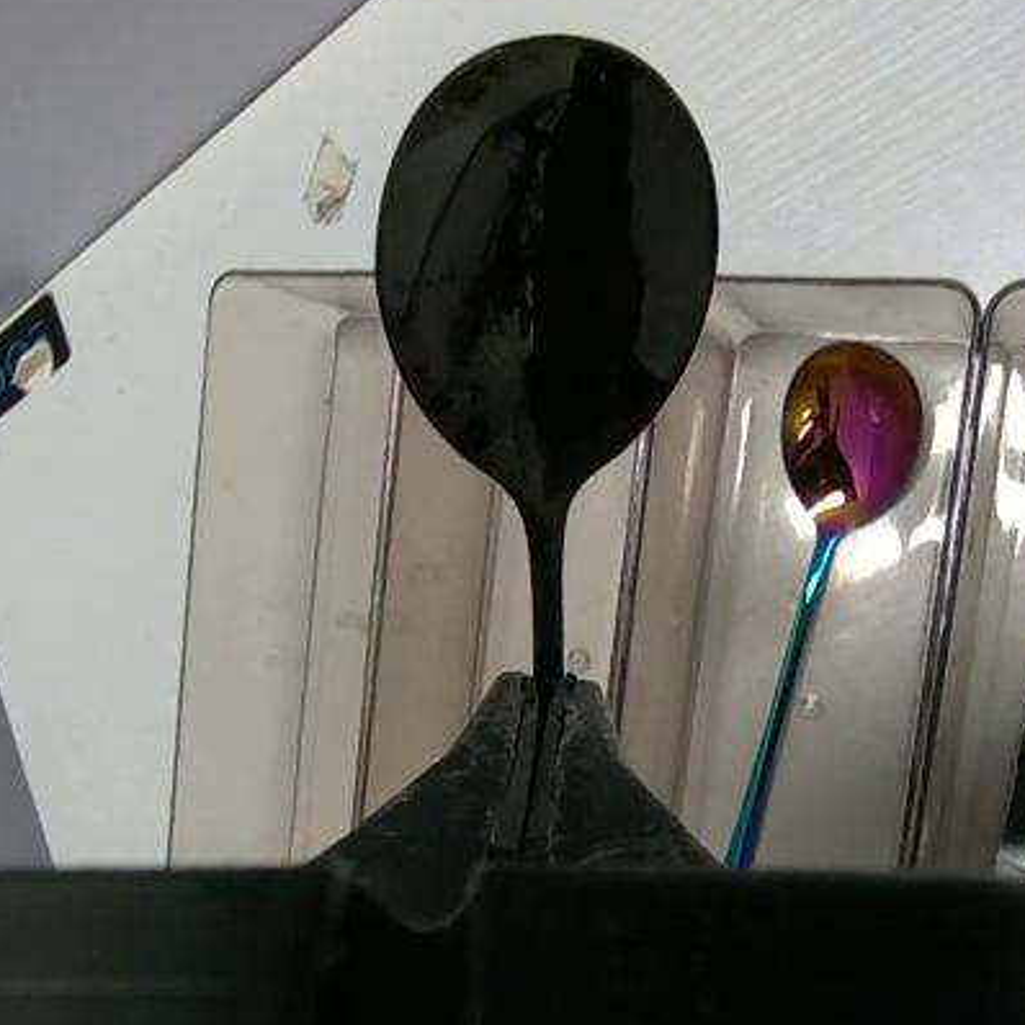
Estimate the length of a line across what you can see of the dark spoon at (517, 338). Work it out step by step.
Actual size ~ 3.6 cm
Edges: (377, 279), (664, 400)
Apparent size = sqrt((664 - 377)**2 + (400 - 279)**2) = 311 px
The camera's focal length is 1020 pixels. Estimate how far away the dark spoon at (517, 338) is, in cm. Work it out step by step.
Distance from the camera = focal length * actual size / apparent size = 1020 * 3.6 / 311 = 11.8 cm
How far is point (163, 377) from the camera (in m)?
0.419
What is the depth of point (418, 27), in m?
0.360
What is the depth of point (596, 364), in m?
0.120
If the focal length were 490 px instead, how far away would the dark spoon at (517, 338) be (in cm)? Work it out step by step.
Distance from the camera = focal length * actual size / apparent size = 490 * 3.6 / 311 = 5.7 cm
